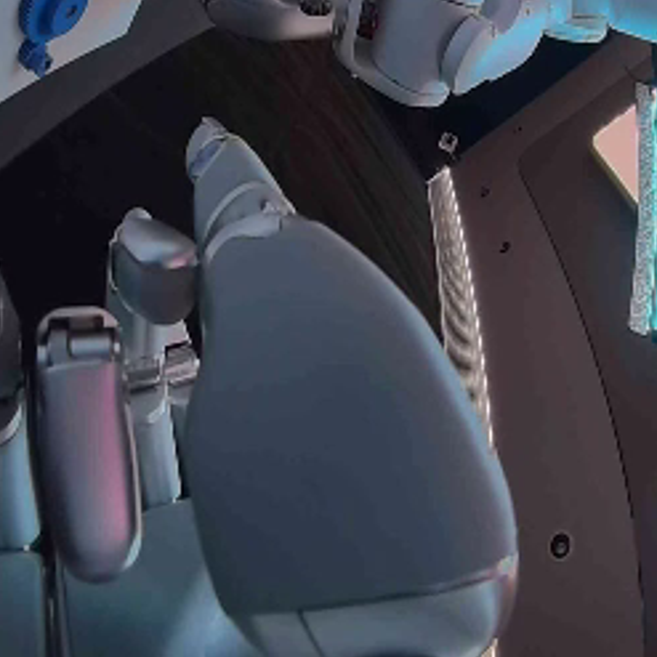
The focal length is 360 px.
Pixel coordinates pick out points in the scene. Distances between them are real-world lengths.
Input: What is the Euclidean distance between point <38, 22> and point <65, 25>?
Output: 2.0cm
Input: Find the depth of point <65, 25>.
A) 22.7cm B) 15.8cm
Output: B
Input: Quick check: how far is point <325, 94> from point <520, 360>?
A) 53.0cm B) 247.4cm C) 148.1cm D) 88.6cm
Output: C
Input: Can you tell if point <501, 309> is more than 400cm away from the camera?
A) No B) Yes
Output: A
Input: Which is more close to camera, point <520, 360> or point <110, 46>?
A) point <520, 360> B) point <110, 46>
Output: B
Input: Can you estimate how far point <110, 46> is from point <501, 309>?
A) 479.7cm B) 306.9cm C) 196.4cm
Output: C
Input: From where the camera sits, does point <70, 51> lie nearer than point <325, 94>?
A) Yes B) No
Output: A
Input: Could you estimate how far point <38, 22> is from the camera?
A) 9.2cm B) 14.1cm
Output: B
